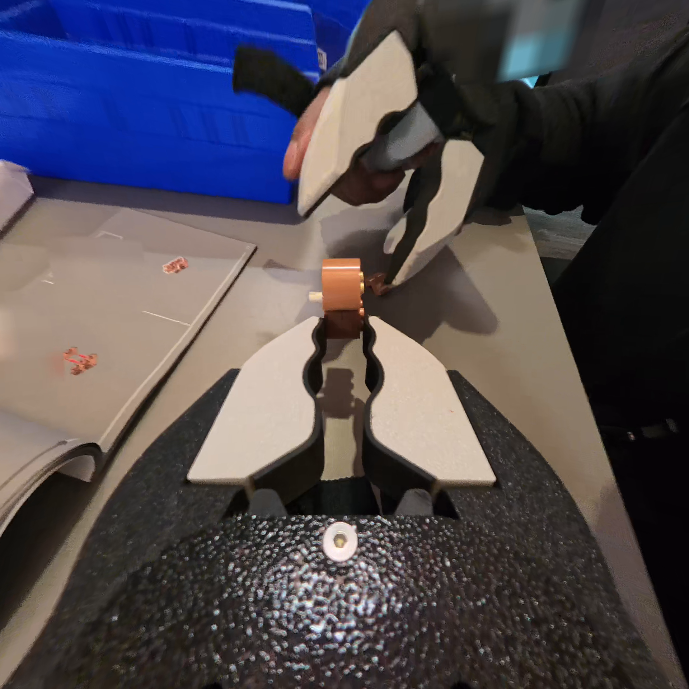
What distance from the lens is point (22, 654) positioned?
11.6 cm

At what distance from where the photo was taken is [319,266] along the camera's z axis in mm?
252

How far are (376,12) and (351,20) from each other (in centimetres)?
64.7

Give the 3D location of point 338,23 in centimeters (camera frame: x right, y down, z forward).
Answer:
(-1.2, -63.6, 57.2)

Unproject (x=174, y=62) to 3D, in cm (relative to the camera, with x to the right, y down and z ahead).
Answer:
(-11.4, -18.8, 19.3)

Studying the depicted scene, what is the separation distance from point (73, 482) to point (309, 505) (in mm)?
121

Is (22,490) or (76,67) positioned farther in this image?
(76,67)

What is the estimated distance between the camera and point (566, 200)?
1.075ft

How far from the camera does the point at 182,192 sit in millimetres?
284

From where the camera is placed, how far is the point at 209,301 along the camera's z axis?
215 millimetres

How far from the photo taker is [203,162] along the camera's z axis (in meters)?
0.254

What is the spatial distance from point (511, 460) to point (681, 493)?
227 mm

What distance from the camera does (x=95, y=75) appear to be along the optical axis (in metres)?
0.200

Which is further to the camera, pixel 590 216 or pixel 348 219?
pixel 590 216

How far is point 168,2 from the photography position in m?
0.306

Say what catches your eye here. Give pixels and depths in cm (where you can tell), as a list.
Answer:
- open booklet [112,298]
- brown brick assembly [341,287]: 11.9 cm

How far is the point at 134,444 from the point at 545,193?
1.429ft

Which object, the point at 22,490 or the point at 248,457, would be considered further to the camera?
the point at 22,490
